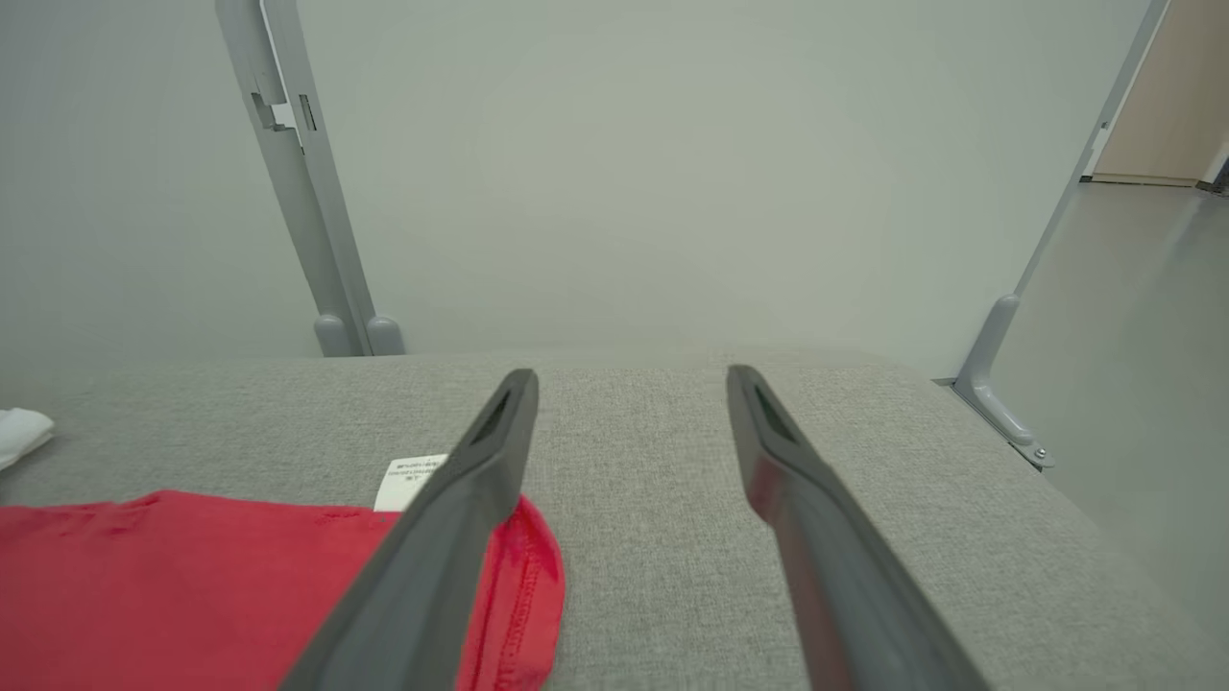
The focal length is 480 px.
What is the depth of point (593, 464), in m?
0.245
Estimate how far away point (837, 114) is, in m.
0.553
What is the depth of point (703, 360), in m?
0.349
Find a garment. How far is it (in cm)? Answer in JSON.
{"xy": [173, 588], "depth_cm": 17.4}
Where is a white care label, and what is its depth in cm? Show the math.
Pixel: (407, 473)
Edges: (377, 510), (422, 456)
Apparent span = sqrt((422 - 377)**2 + (510 - 456)**2) = 70 px
True span ~ 3.3 cm
Distance = focal length * true span / apparent span = 480 * 3.3 / 70 = 22.6 cm
